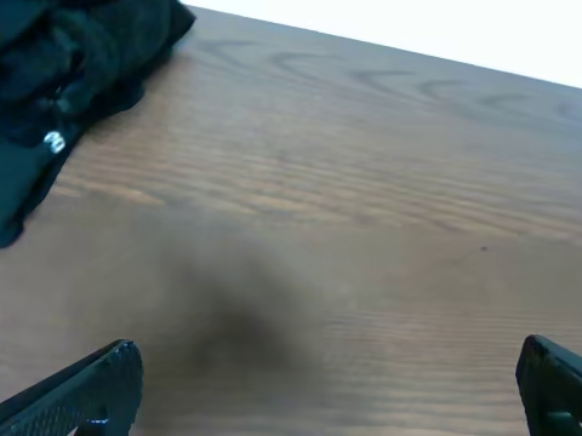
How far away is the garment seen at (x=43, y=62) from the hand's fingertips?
Around 27.3cm.
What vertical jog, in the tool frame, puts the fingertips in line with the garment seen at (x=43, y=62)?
5.2cm up.
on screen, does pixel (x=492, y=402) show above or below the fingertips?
Below.
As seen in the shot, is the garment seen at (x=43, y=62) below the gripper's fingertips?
No.
